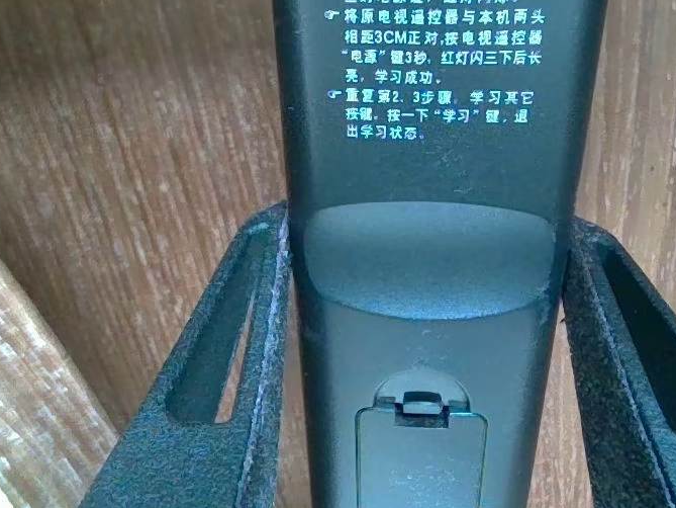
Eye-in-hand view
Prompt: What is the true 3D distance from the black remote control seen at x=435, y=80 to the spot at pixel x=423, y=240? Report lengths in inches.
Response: 0.9 in or so.

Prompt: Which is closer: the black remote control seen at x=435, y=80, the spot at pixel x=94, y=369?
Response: That would be the black remote control seen at x=435, y=80.

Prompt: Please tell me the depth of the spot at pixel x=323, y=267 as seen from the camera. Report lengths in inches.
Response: About 4.1 in from the camera.

